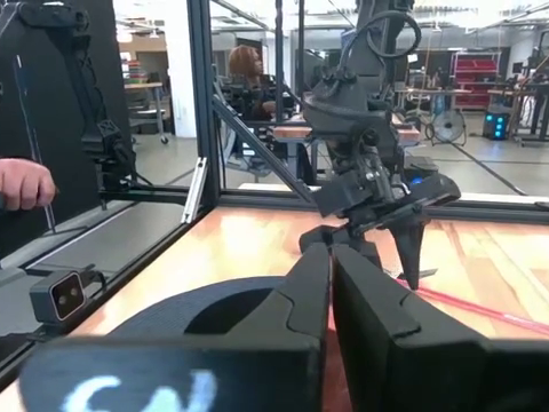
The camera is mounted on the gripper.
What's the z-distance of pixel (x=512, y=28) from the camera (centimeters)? 424.9
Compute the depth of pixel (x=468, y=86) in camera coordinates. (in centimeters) 448.1
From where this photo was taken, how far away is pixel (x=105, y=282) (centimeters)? 53.5
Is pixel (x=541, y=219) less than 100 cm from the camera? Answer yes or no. Yes
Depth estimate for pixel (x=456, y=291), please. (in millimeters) 516
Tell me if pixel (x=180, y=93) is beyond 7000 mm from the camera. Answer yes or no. No
